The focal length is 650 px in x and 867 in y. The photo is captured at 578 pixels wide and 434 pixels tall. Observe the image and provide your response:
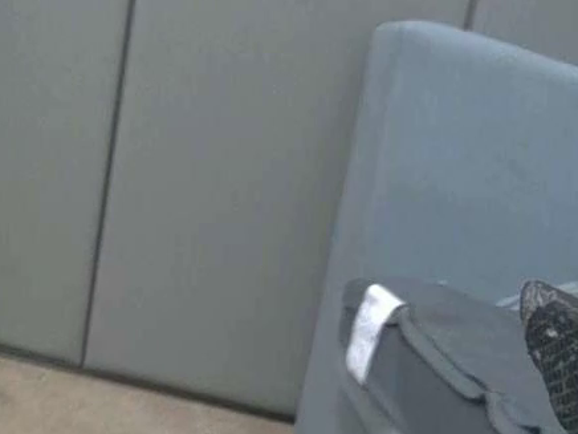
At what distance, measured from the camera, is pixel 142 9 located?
3.329 ft

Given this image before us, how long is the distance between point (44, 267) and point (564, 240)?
32.75 inches

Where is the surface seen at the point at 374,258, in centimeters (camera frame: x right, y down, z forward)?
(12.4, 4.8, 99.9)

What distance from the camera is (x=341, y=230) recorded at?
1097mm

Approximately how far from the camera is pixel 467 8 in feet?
3.64

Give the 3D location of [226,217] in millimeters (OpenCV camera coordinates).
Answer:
(-111, 1, 1102)

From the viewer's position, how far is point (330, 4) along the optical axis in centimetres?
107.1

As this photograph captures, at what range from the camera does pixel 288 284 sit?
1140mm

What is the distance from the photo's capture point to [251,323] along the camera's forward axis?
114.0cm

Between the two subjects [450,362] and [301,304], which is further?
[301,304]

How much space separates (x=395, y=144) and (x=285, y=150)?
19.7cm

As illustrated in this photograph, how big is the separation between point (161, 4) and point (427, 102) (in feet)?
1.38

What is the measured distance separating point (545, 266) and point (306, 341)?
0.39 meters

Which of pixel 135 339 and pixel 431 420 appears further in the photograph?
pixel 135 339

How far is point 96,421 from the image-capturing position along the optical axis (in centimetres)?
97.7

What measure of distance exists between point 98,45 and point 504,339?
673 millimetres

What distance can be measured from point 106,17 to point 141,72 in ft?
0.27

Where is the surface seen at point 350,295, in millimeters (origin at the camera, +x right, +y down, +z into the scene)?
(80, 81, 889)

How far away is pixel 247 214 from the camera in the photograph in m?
1.11

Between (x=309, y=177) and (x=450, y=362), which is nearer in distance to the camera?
(x=450, y=362)

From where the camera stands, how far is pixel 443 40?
38.76 inches
